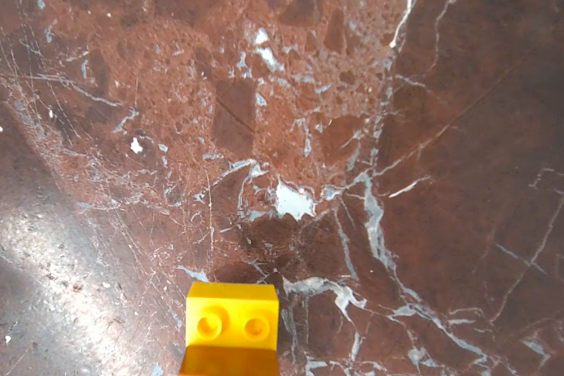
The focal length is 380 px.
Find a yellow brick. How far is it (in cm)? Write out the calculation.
Pixel: (232, 313)
Opposite edges: (185, 314), (278, 317)
Size in the image = √((278 − 185)² + (317 − 314)²) = 93 px
Actual size ≈ 3.2 cm
Depth = focal length × actual size / size in the image = 380 × 3.2 / 93 = 13.1 cm
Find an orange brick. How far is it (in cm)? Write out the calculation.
Pixel: (210, 363)
Opposite edges: (182, 363), (278, 368)
Size in the image = √((278 − 182)² + (368 − 363)²) = 96 px
Actual size ≈ 3.1 cm
Depth = focal length × actual size / size in the image = 380 × 3.1 / 96 = 12.3 cm
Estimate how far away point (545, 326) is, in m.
0.190
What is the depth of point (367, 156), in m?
0.178
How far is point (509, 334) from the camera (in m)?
0.191
